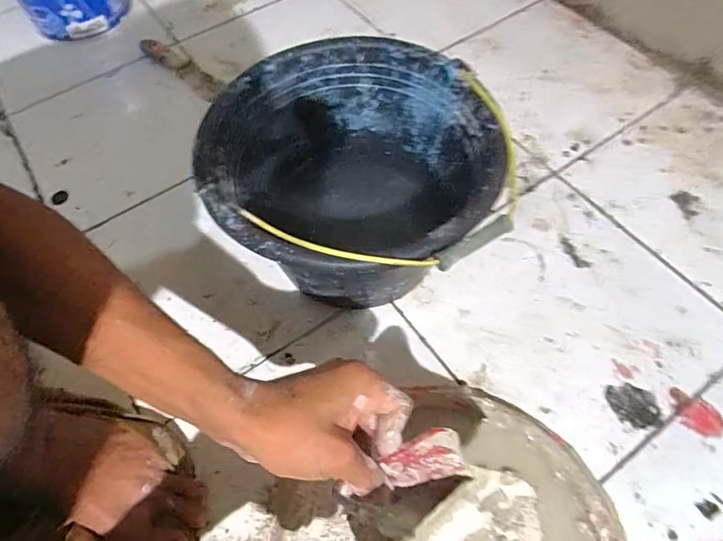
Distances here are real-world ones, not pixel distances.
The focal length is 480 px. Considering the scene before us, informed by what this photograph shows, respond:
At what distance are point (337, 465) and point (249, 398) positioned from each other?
0.071 metres

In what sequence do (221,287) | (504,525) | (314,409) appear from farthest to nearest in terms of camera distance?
(221,287), (504,525), (314,409)

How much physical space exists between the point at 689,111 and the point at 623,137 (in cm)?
11.9

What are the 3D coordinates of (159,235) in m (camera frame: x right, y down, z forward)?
(-0.285, -0.049, 0.678)

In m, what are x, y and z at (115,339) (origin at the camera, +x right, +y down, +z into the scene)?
(-0.163, 0.046, 0.317)

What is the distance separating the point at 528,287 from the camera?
1.907 ft

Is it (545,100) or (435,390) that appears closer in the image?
(435,390)

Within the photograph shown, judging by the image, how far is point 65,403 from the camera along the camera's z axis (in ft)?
1.635

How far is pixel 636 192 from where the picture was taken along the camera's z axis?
2.105ft

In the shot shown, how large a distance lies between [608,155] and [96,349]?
67.0 centimetres

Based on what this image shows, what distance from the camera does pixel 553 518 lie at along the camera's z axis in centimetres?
44.9

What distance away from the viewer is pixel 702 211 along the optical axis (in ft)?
2.056

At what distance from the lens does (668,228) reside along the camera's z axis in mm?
616

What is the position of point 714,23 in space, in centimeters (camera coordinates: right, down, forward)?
(50.6, -35.4, 69.9)

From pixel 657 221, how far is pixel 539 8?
46.4 cm

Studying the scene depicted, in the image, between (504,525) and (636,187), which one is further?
(636,187)

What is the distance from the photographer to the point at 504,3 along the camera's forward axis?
2.800 ft

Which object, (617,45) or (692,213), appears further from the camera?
(617,45)

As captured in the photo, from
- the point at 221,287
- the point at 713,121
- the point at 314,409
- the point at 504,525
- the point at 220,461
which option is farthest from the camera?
the point at 713,121

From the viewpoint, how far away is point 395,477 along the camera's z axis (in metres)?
0.347

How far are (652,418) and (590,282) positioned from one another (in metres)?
0.161

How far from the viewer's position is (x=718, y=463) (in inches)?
18.77

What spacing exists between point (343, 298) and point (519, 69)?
496 millimetres
